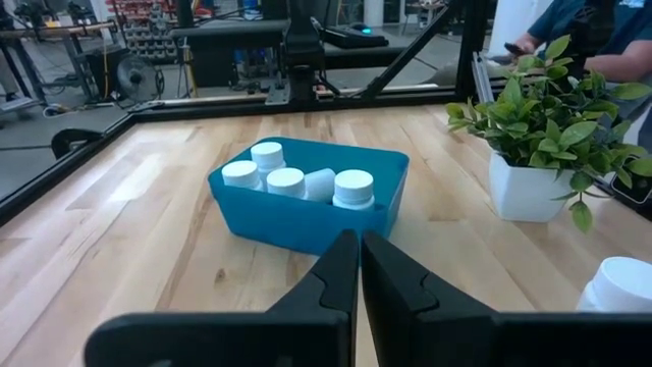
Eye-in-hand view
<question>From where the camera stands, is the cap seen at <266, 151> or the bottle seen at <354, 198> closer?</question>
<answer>Going with the bottle.</answer>
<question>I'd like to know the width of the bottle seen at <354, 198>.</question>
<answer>Best guess: 3 cm.</answer>
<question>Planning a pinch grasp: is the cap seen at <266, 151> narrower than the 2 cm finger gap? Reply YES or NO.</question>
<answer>NO.</answer>
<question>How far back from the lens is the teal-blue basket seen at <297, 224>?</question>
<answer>That's 33 cm.</answer>
